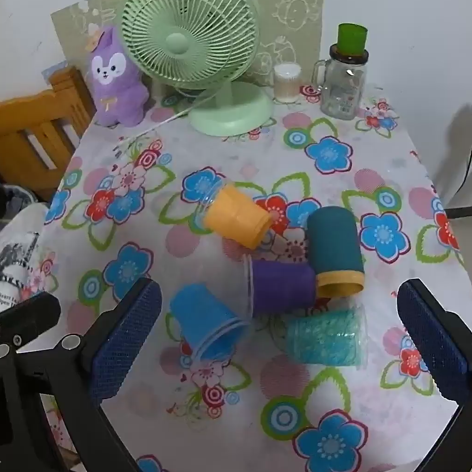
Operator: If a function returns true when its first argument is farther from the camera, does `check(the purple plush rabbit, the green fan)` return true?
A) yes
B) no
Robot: A)
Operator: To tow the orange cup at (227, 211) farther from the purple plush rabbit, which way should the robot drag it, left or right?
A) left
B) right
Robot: B)
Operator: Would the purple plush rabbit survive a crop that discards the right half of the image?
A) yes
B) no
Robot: A)
